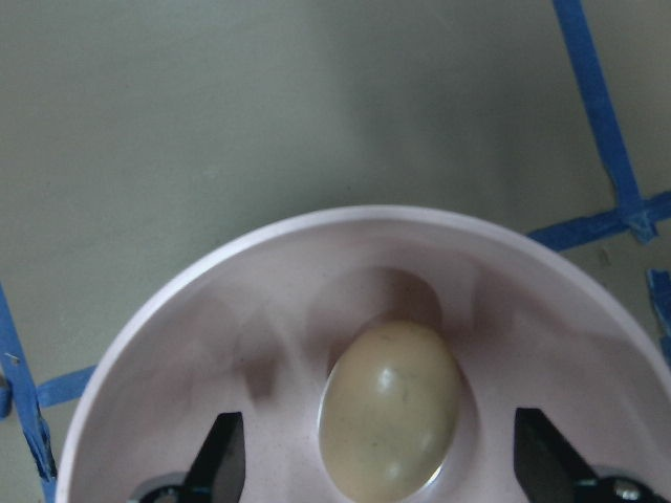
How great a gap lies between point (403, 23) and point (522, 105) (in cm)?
5.3

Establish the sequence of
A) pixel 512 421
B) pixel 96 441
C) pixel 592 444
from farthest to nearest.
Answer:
pixel 512 421 > pixel 592 444 > pixel 96 441

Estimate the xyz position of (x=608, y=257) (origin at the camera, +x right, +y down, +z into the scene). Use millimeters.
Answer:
(98, 2, 177)

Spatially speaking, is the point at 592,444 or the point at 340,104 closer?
the point at 592,444

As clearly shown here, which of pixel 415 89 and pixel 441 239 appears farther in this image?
pixel 415 89

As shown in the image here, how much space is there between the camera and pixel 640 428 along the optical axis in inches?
4.83

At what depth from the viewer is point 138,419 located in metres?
0.133

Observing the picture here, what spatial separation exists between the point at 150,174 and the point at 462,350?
0.426 feet

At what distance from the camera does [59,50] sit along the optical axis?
179mm

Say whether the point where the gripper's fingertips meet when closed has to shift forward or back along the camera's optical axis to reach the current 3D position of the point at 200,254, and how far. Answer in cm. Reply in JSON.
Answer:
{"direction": "forward", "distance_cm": 2.0}

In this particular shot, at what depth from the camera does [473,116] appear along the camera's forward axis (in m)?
0.178

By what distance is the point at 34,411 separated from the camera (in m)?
0.181

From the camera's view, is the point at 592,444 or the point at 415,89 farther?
the point at 415,89

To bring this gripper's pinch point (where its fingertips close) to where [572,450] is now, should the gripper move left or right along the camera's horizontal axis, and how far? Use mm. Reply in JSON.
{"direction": "right", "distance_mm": 46}

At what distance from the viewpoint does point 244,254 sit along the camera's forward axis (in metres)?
0.116

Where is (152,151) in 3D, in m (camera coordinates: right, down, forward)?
(-0.069, -0.037, 0.179)

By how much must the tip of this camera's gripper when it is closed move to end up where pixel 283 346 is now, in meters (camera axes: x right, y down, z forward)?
(-0.032, -0.024, 0.012)

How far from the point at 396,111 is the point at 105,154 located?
10.9 cm

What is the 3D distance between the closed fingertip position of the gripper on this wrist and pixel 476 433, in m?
0.038

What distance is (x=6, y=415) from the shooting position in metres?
0.181

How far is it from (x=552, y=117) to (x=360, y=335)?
4.18 inches

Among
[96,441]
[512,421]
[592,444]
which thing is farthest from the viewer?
[512,421]

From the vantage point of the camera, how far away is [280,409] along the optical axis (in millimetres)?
173

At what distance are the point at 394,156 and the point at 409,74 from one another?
30 millimetres

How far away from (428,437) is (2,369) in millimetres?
158

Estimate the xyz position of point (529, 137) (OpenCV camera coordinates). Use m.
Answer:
(0.070, -0.041, 0.178)

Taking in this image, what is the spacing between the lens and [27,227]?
0.180 m
